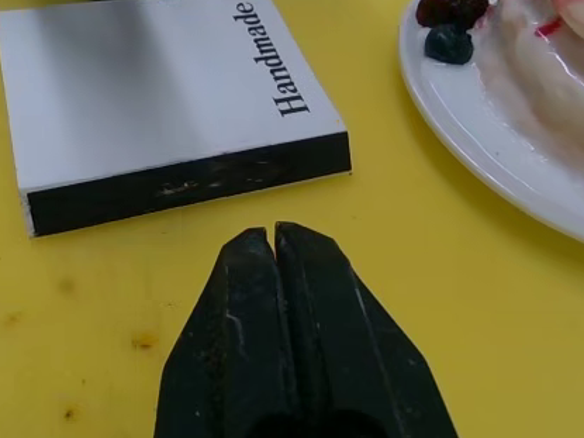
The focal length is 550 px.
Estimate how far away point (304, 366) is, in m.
0.066
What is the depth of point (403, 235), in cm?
14.3
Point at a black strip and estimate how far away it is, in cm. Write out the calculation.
Location: (72, 207)
Opposite edges: (31, 215), (349, 151)
Size in the image = √((349 − 31)² + (215 − 151)²) = 324 px
Physical size ≈ 8.3 cm
Distance from the camera = focal length × physical size / size in the image = 550 × 8.3 / 324 = 14.1 cm
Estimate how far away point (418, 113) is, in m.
0.167
